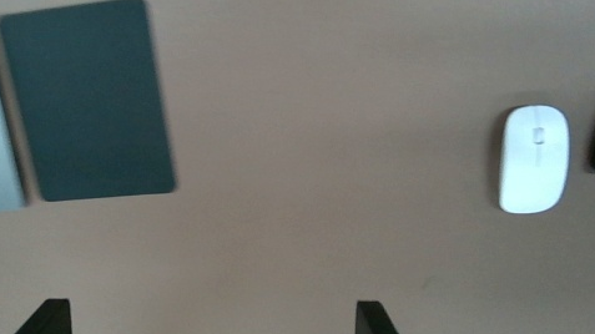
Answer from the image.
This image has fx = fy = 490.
the white mouse at (534, 163) distance from lens: 464 mm.
width of the white mouse at (534, 163): 63 mm.
the white mouse at (534, 163) longest visible dimension: 109 mm.
